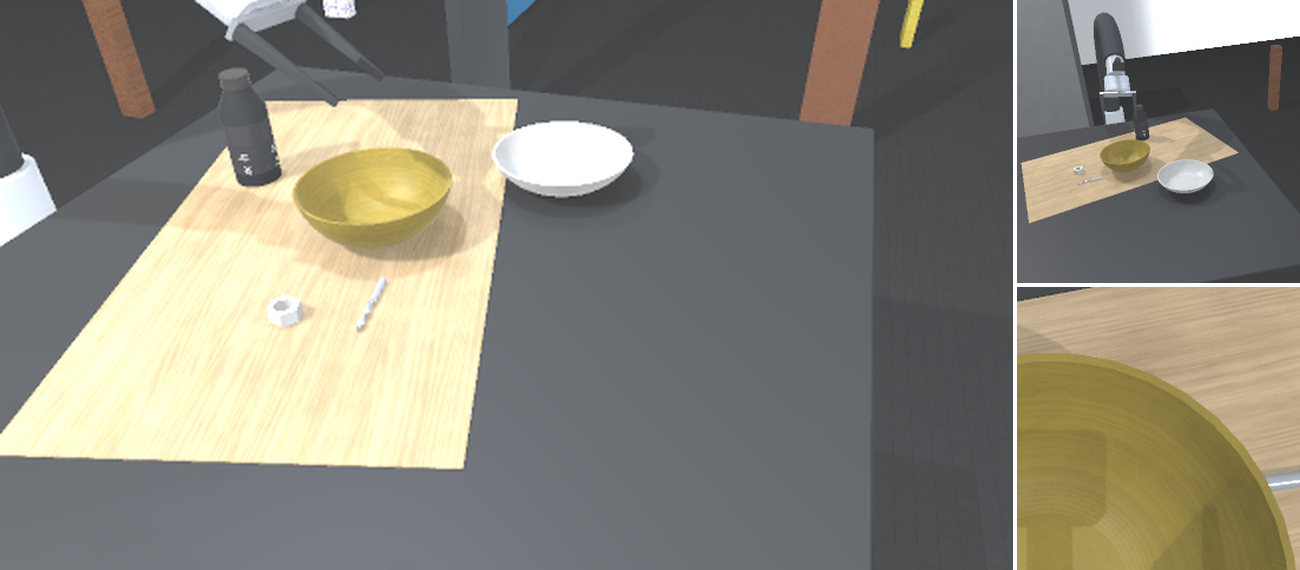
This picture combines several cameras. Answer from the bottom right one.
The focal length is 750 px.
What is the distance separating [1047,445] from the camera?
0.279m

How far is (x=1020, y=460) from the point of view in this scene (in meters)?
0.280

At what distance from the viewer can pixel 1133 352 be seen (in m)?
0.315

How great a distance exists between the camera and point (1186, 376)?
317mm

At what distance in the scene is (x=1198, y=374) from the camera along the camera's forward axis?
0.319m
